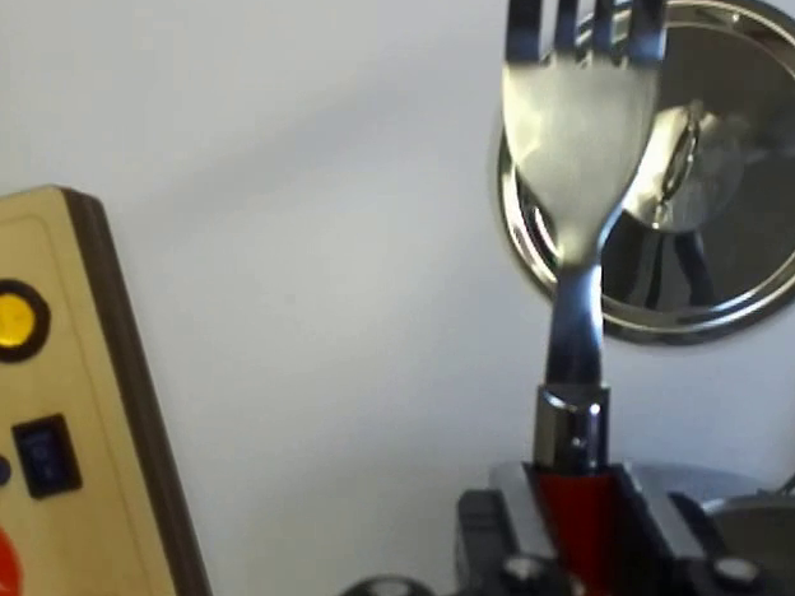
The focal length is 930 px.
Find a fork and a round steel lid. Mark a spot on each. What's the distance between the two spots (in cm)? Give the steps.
Fork: at (581, 91), depth ~ 15.9 cm
Round steel lid: at (739, 201), depth ~ 26.3 cm
Difference across the image ~ 6.5 cm
Depth difference = 26.3 - 15.9 = 10.4 cm
Distance = sqrt(difference across the image**2 + depth difference**2) = sqrt(6.5**2 + 10.4**2) = 12.3 cm
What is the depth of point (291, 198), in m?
0.280
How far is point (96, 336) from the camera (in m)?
0.261
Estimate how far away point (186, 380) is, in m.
0.287
